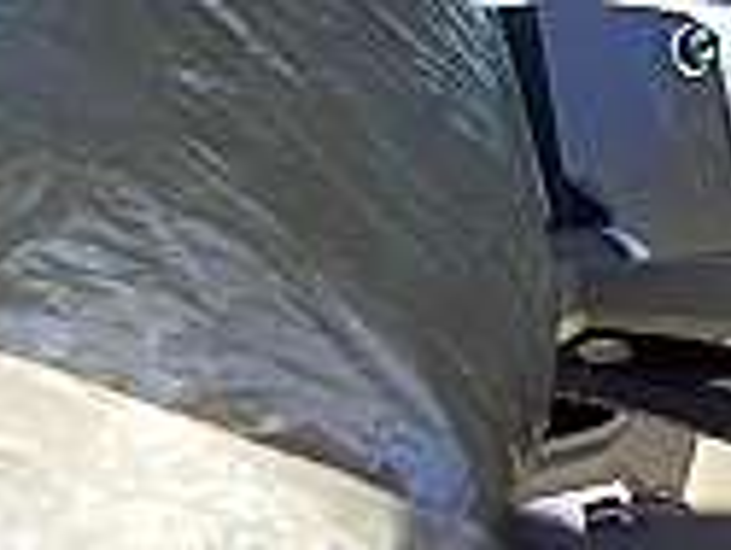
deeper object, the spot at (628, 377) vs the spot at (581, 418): the spot at (581, 418)
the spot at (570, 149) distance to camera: 51.0 cm
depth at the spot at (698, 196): 55.3 cm
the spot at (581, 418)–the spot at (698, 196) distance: 27.0 cm
